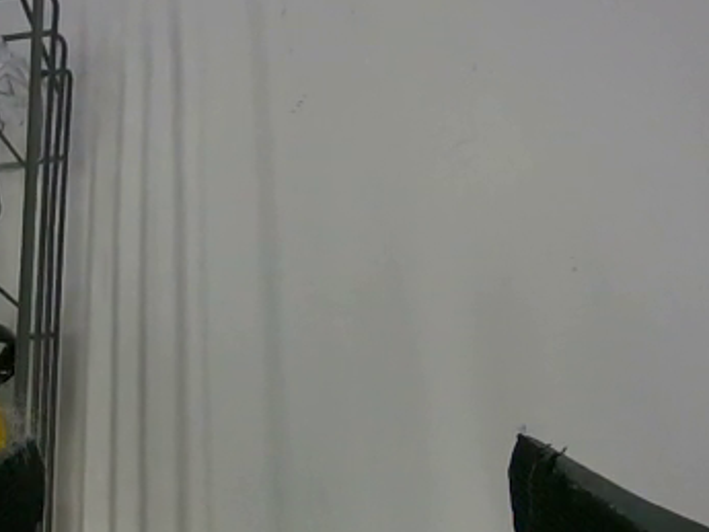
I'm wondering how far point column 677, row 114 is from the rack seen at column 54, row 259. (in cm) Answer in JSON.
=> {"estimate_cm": 36.5}
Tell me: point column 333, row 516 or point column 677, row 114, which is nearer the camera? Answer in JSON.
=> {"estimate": "point column 333, row 516"}
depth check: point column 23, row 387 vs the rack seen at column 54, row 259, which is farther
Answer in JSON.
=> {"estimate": "rack seen at column 54, row 259"}
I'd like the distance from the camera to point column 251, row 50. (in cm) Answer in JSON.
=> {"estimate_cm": 50.9}
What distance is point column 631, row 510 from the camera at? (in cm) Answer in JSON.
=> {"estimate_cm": 10.6}
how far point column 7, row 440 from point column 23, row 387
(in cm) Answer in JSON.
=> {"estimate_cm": 3.9}
